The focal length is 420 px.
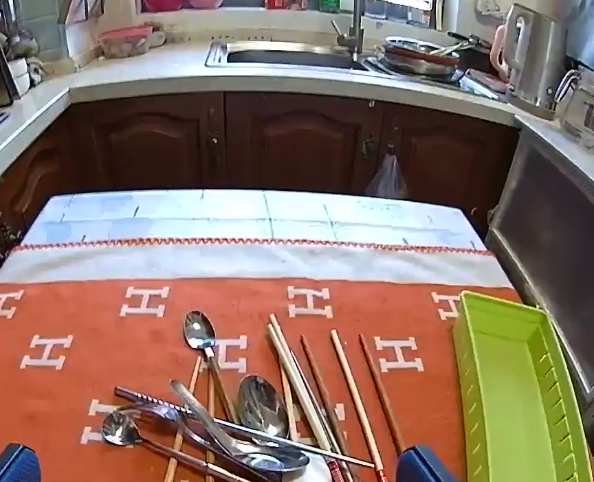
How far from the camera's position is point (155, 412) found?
0.964 feet

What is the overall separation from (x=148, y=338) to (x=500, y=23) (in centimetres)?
159.2

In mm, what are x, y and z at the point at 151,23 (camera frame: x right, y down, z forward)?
(-421, -735, 1194)

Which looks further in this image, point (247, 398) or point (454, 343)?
point (454, 343)

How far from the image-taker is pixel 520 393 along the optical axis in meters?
0.374

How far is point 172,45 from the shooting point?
3.973 feet

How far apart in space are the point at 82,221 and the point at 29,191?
239mm

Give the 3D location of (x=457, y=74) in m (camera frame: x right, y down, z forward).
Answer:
(0.487, -0.506, 1.127)

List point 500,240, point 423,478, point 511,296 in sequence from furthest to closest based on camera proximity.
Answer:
point 500,240, point 511,296, point 423,478

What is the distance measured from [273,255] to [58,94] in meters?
0.632

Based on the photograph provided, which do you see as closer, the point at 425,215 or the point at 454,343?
the point at 454,343

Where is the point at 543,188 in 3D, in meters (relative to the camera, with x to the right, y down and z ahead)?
(0.586, -0.152, 0.879)

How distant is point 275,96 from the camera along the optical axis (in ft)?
2.964

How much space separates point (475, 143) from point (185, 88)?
708 mm

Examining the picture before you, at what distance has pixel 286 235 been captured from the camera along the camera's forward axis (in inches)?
21.51

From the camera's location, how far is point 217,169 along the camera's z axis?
3.202ft

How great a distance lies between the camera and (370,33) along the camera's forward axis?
1.316 metres

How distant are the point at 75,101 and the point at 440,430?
36.10 inches

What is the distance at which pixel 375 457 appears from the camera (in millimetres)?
301

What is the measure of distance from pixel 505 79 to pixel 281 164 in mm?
803

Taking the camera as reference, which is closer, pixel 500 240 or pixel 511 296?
pixel 511 296

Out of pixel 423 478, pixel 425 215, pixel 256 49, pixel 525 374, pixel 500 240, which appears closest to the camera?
pixel 423 478

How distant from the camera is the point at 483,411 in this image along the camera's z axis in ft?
0.984
